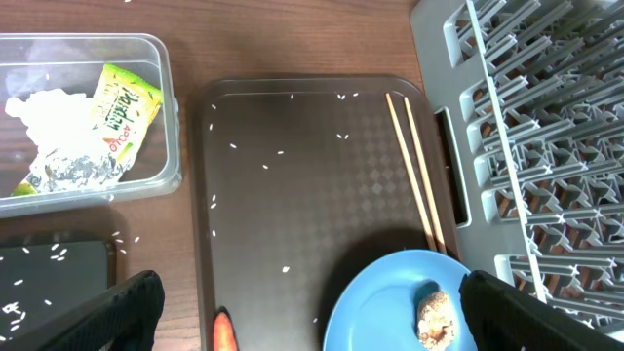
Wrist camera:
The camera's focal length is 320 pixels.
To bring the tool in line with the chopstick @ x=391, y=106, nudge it right.
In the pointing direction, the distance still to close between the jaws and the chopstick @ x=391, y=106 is 33.8 centimeters.
